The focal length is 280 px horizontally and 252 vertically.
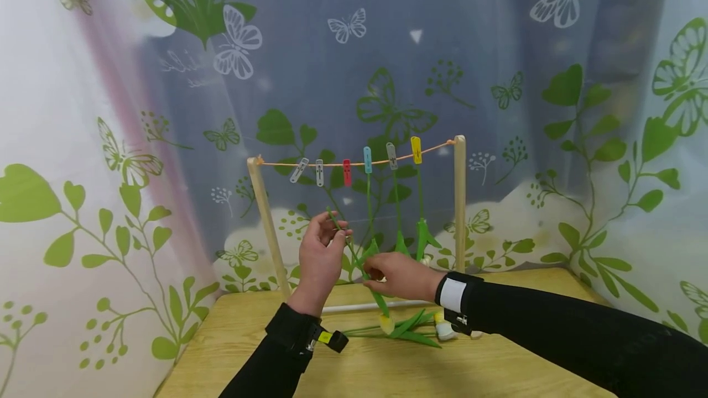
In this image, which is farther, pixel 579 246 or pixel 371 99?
pixel 579 246

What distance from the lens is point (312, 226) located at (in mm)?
476

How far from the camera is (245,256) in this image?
2.458 feet

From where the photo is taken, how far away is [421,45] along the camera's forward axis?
0.520m

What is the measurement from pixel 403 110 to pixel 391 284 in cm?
37.8

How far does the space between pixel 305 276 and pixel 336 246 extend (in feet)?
0.238

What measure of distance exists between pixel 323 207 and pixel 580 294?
659 mm

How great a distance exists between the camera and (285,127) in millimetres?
588

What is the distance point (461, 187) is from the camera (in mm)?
550

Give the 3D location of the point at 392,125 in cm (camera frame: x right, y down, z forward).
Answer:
(8.1, -17.3, 58.8)

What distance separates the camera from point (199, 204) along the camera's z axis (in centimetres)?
68.8

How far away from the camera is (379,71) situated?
1.731ft

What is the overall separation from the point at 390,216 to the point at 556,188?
396 mm

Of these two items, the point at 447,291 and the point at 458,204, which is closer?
the point at 447,291

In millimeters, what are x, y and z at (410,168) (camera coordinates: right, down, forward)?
(129, -78, 635)

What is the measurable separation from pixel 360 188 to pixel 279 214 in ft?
0.694

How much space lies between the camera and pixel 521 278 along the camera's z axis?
30.30 inches

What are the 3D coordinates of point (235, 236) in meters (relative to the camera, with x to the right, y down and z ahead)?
(-0.310, 0.109, 0.728)

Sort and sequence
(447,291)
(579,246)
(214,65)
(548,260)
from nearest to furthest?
(447,291)
(214,65)
(579,246)
(548,260)

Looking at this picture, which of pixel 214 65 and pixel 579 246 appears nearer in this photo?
pixel 214 65

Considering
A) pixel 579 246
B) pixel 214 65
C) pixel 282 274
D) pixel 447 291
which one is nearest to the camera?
pixel 447 291

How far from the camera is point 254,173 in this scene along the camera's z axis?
0.519 m

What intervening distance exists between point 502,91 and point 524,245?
442 millimetres
